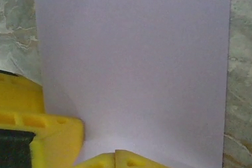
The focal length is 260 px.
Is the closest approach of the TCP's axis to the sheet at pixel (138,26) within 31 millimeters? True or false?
False.
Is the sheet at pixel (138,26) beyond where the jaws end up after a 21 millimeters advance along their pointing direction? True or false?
True.
